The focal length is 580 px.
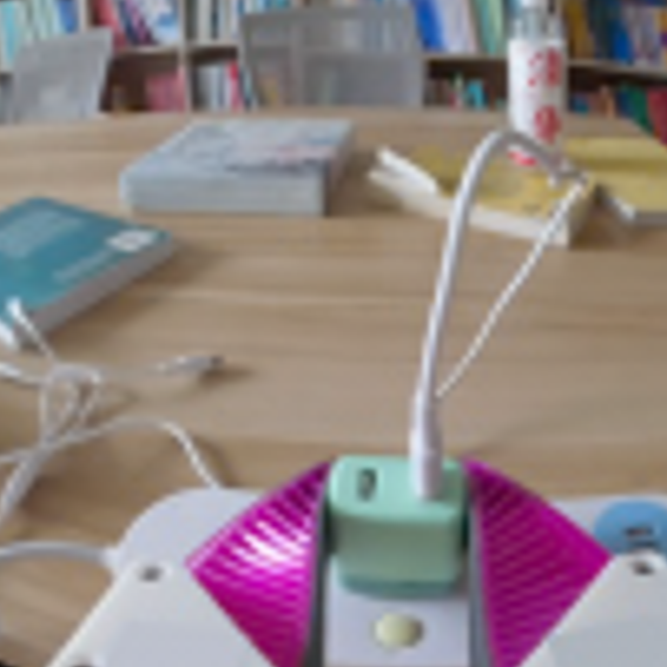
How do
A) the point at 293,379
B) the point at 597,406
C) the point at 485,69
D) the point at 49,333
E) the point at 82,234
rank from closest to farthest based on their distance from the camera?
the point at 597,406
the point at 293,379
the point at 49,333
the point at 82,234
the point at 485,69

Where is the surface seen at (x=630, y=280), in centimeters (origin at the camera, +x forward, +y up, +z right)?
(41.8, 3.7, 23.7)

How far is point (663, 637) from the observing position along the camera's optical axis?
0.237ft

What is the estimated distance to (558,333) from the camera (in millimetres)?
367

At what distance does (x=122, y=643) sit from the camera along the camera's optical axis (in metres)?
0.08

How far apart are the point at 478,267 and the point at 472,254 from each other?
2.5 centimetres

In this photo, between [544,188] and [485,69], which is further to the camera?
[485,69]

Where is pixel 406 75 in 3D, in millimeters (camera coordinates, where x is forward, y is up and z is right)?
(1352, 648, 178)

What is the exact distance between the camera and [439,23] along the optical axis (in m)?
1.67

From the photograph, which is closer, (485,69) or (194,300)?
(194,300)

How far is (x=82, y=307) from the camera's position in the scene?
412mm

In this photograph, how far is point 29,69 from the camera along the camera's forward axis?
5.677ft

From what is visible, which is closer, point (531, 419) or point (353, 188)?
point (531, 419)

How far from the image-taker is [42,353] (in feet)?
1.21

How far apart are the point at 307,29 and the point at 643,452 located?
1.35m

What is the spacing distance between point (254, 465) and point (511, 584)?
202 mm

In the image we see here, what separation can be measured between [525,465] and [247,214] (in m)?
0.38

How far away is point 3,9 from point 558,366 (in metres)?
2.40

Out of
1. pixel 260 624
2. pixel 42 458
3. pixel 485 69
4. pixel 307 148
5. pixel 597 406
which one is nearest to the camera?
pixel 260 624

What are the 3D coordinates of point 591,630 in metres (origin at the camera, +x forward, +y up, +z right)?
(0.079, -0.051, 0.040)

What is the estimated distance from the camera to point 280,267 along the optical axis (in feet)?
1.52

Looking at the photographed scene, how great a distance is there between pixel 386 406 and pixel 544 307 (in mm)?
156

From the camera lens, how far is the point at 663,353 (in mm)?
337
